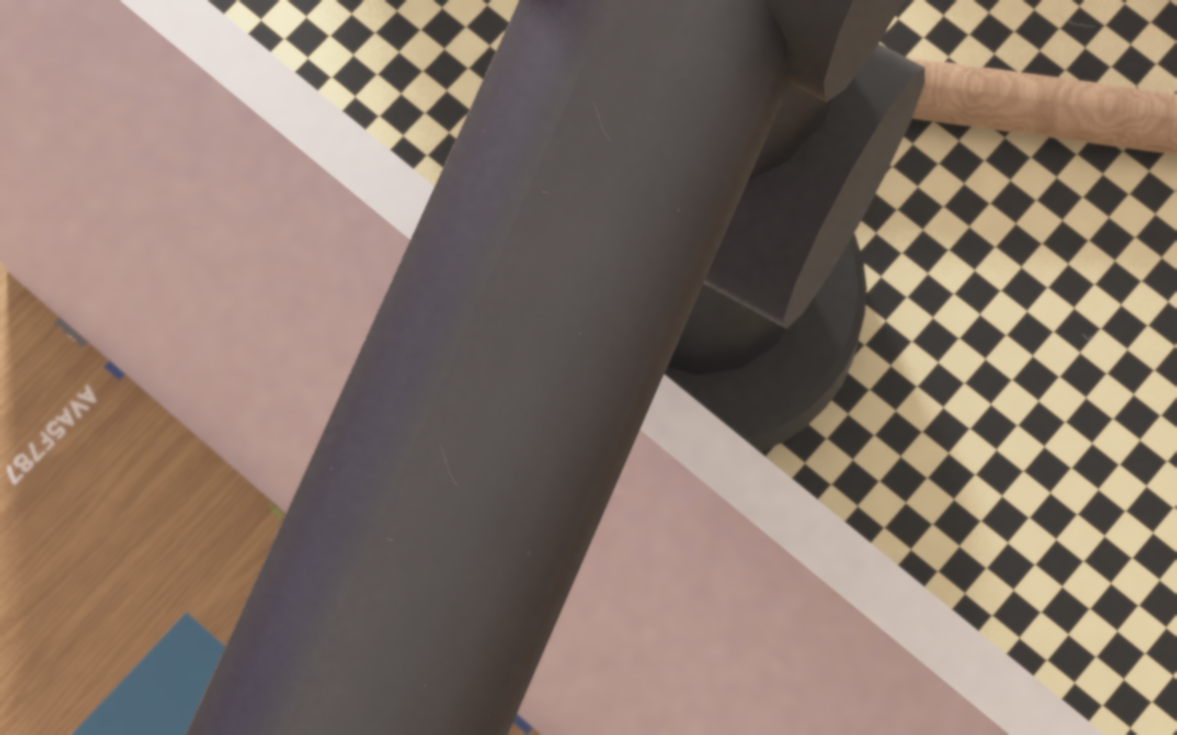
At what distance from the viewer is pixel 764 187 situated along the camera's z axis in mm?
867

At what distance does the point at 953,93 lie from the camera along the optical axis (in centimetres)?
110.6

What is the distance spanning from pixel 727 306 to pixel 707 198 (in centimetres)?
28.9

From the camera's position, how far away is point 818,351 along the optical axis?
3.478 feet

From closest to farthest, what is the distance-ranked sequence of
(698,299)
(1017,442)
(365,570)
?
1. (365,570)
2. (698,299)
3. (1017,442)

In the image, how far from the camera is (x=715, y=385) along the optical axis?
3.465 feet

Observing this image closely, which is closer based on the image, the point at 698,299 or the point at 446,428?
the point at 446,428

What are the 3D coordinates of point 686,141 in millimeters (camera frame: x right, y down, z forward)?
(25, -59, 688)

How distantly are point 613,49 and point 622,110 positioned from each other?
0.66 inches

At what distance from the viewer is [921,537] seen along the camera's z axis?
1071mm

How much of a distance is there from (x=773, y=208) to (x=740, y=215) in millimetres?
12

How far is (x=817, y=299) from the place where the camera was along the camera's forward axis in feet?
3.500

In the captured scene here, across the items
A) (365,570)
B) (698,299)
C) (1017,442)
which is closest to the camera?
(365,570)

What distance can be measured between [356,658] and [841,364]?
43.8 centimetres

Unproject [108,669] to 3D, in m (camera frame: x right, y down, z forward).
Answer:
(-0.306, 0.193, 1.693)

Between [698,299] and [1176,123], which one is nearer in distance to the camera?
[698,299]

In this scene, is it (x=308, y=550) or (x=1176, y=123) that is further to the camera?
(x=1176, y=123)

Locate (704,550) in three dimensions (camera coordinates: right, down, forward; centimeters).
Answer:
(4.2, 6.6, 95.6)

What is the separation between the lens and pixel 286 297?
114.8 centimetres

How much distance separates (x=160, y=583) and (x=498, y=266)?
1.077 m

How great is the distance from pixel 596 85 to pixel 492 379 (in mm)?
81

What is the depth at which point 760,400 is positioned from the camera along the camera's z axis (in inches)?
41.49

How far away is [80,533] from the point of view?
172.2 centimetres
